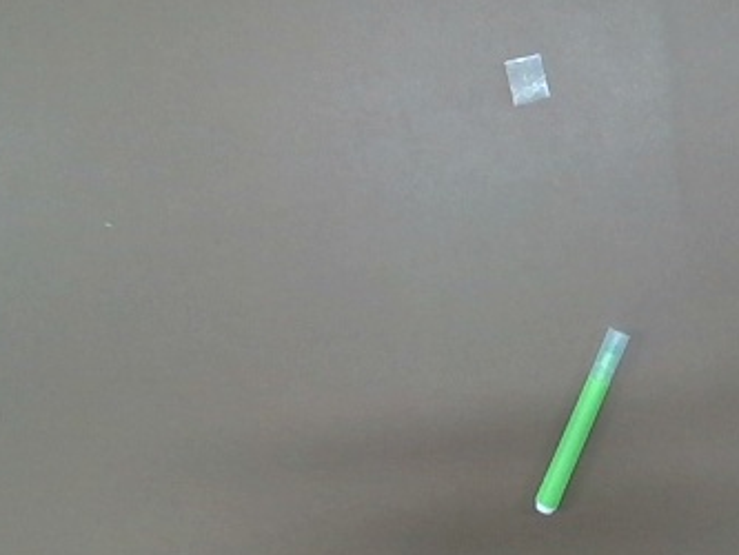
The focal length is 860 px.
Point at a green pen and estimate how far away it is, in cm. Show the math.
Position in the image: (598, 382)
Edge pixels: (542, 513), (619, 332)
Size in the image = sqrt((619 - 542)**2 + (513 - 332)**2) = 197 px
Actual size ~ 13.2 cm
Depth = focal length * actual size / size in the image = 860 * 13.2 / 197 = 57.6 cm
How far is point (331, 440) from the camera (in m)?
0.592
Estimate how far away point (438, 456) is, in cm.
58.8
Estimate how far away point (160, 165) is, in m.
0.588
